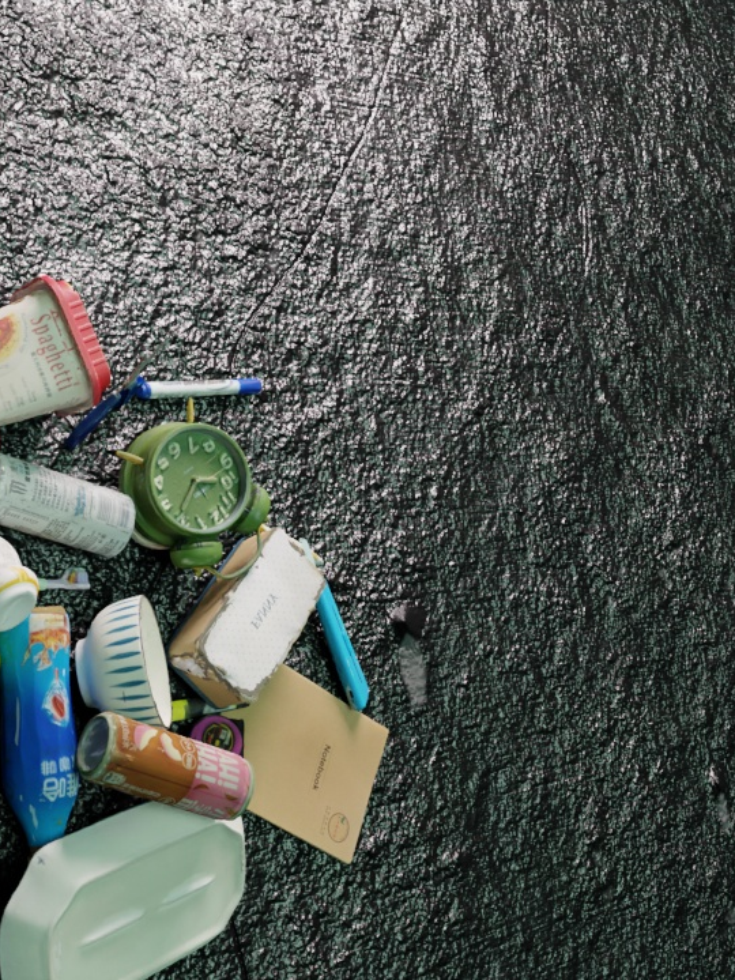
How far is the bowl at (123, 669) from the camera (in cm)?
107.3
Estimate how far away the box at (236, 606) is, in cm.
117.5
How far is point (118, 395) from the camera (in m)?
1.080
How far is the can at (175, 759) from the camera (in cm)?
103.2
